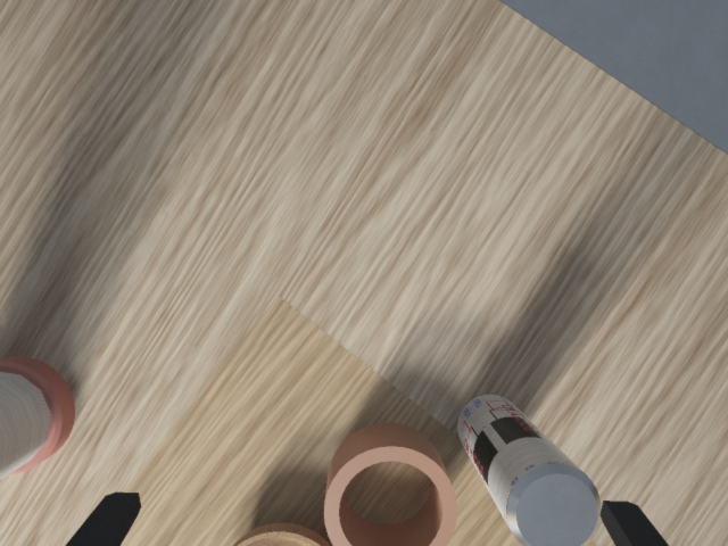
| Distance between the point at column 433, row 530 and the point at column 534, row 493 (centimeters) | 12.7 centimeters |
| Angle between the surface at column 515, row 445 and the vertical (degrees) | 0° |
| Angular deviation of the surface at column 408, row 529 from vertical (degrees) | 0° |
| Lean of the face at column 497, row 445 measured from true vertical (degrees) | 0° |
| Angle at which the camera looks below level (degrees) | 87° |
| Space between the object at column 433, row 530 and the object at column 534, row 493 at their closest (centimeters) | 2.1 centimeters |
